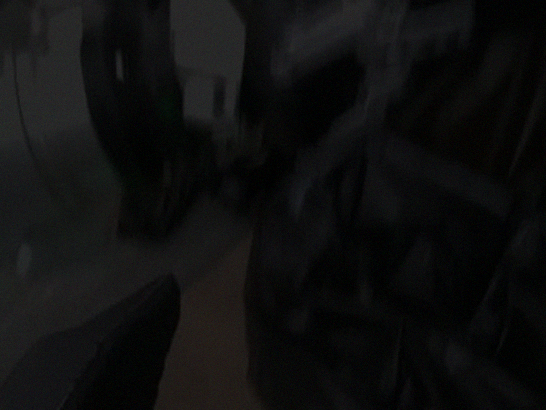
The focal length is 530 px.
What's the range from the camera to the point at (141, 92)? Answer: 0.236 metres.
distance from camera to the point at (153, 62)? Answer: 0.235 metres.
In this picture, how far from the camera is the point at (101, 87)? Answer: 0.234 metres.
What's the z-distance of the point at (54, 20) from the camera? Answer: 0.245 metres.
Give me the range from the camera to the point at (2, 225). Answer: 0.259 metres.
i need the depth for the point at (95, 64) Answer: 0.234 metres.
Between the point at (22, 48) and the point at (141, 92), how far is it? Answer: 0.050 metres.
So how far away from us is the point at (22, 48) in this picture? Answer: 0.240 metres.
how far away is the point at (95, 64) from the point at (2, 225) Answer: 0.075 metres.
